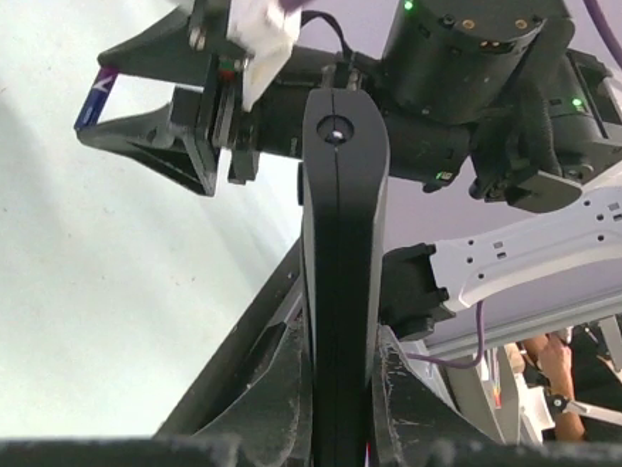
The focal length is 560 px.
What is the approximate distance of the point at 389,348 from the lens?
11.6cm

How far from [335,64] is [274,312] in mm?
334

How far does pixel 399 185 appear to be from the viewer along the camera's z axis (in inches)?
34.15

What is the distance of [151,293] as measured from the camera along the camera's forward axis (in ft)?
1.32

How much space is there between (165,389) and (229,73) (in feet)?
0.77

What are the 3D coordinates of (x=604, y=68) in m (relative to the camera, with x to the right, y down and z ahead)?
(0.166, -0.093, 0.302)

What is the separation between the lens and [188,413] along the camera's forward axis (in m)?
0.40

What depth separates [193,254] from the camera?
1.523 feet

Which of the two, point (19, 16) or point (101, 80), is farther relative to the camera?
point (19, 16)

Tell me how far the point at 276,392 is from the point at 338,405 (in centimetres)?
1.3

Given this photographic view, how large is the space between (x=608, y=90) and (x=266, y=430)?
11.61 inches

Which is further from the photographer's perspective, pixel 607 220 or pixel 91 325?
pixel 607 220

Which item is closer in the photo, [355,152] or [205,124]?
[355,152]

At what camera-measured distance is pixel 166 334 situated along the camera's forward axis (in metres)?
0.40

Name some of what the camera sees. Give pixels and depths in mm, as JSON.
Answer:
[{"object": "remote control", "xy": [345, 256], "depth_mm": 84}, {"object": "bluish-purple battery", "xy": [97, 100], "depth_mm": 330}]

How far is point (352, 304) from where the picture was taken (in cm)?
8.9

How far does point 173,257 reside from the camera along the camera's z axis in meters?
0.44

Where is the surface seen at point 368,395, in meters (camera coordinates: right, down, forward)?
(0.011, 0.030, 0.100)
